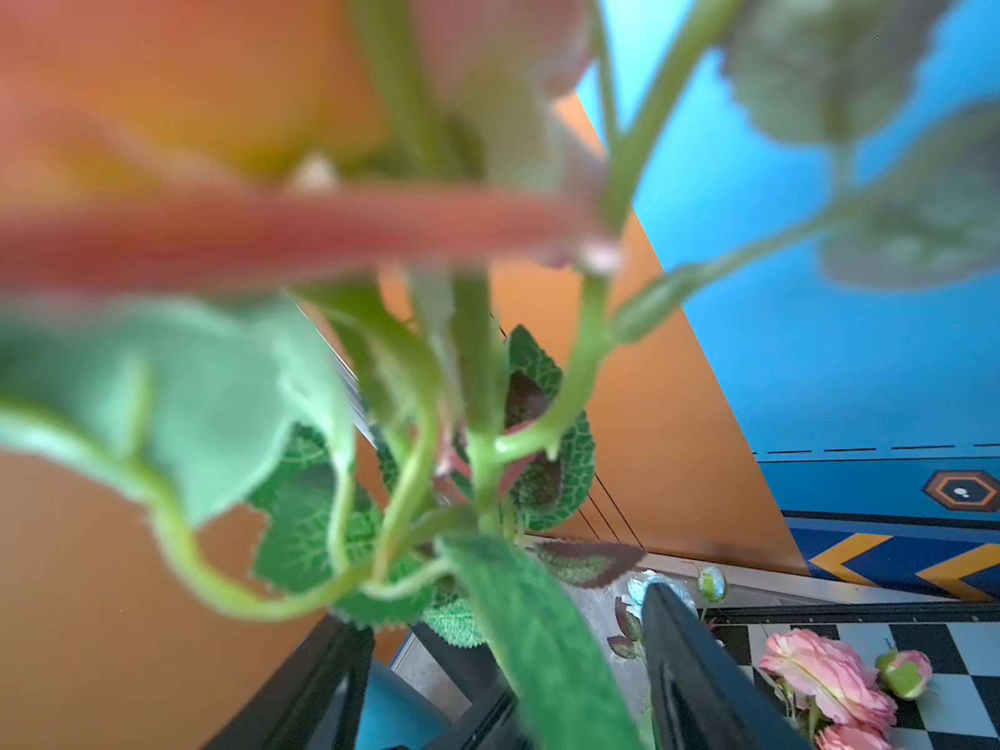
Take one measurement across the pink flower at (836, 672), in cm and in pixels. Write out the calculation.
Physical size ≈ 4.2 cm
Opposite edges: (816, 701), (853, 651)
Size in pixels = √((853 − 816)² + (701 − 651)²) = 62 px
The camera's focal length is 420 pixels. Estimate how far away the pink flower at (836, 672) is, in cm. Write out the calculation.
Distance from the camera = focal length × physical size ÷ size in pixels = 420 × 4.2 ÷ 62 = 28.5 cm
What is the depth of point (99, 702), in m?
0.526
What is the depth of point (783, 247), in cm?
29.0
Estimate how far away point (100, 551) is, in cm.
55.1
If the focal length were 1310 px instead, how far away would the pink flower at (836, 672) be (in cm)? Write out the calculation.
Distance from the camera = focal length × physical size ÷ size in pixels = 1310 × 4.2 ÷ 62 = 88.7 cm
